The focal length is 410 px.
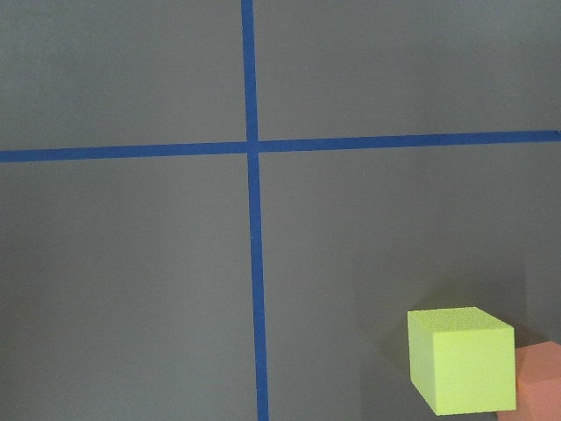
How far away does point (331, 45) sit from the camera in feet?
1.160

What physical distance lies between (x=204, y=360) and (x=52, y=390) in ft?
0.456

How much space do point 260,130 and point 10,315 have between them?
0.905ft

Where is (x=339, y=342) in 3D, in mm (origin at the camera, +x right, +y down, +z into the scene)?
(53, 116, 361)

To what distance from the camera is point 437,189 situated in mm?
358

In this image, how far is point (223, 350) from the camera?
0.361 metres

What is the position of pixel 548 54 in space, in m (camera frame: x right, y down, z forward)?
(0.235, -0.138, 0.354)

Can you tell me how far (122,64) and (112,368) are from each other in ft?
0.879

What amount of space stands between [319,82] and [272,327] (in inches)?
8.62

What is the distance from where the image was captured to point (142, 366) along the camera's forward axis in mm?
361

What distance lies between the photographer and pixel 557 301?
1.185 ft

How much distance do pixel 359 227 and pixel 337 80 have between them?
0.427 ft

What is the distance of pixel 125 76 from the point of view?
354mm

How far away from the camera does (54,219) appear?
1.173ft

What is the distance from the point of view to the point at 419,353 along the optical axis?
330 millimetres

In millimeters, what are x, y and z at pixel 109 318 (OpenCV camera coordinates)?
(-152, 94, 360)

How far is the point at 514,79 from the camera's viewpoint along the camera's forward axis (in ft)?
1.165

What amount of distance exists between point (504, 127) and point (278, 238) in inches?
8.69
